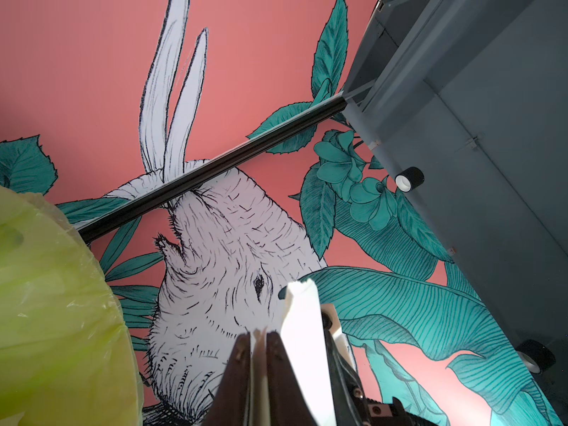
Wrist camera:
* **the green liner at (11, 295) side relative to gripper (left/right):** left
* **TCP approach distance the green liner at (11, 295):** 11.7 cm
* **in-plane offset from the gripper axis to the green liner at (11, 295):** left: 24.7 cm and down: 9.8 cm
